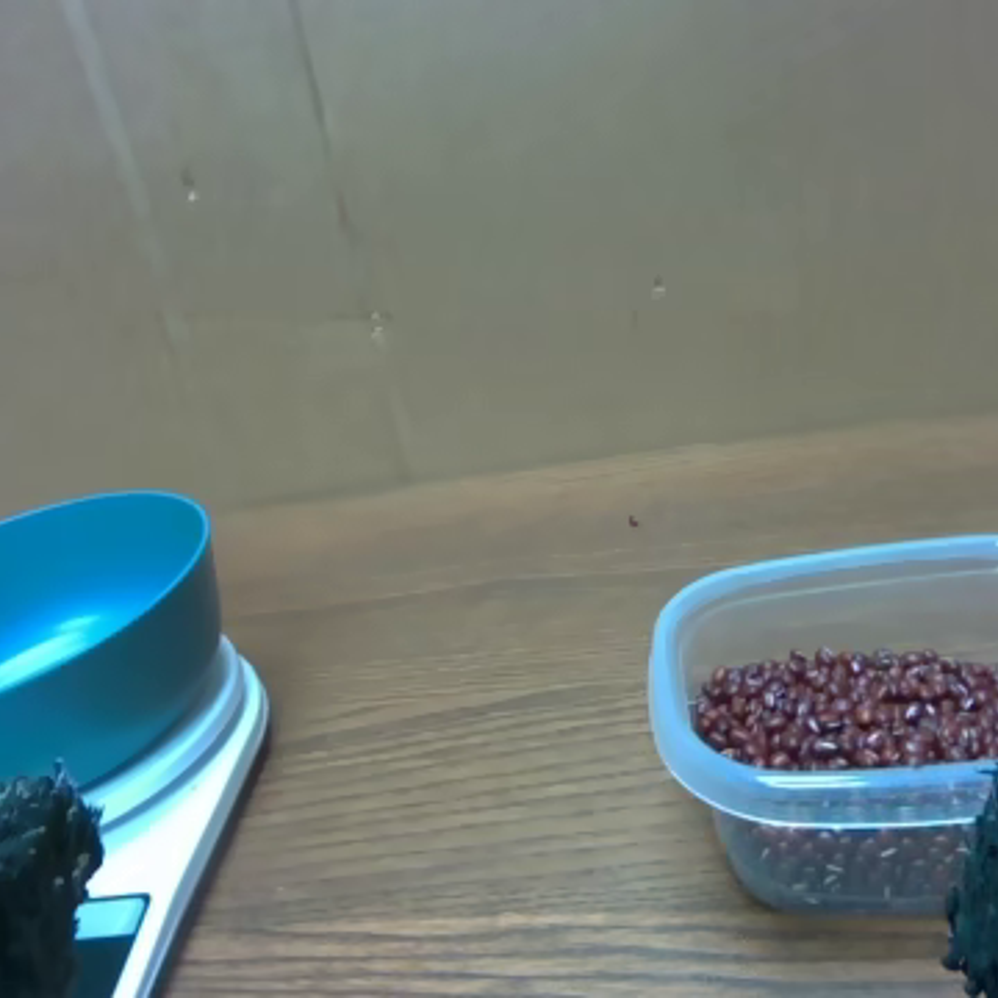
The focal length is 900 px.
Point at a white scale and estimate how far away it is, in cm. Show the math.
Location: (164, 799)
Endpoints: (84, 788), (218, 848)
Size in pixels = √((218 − 84)² + (848 − 788)²) = 147 px
Real size ≈ 5.5 cm
Depth = focal length × real size / size in pixels = 900 × 5.5 / 147 = 33.7 cm
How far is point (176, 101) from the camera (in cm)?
55.4
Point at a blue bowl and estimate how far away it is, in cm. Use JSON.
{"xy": [54, 600], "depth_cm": 43.2}
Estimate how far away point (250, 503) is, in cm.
66.9
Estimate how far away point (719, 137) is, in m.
0.541
